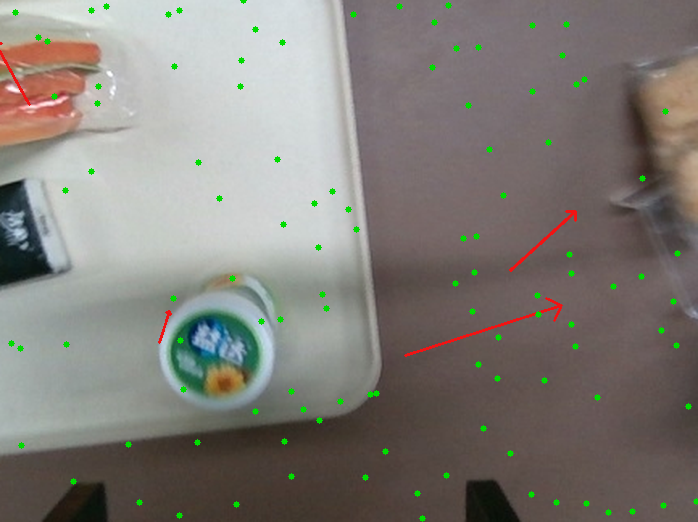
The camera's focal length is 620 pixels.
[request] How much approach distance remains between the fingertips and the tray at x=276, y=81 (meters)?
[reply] 0.219 meters.
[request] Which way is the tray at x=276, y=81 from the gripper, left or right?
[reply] Left.
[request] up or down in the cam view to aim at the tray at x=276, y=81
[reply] Up.
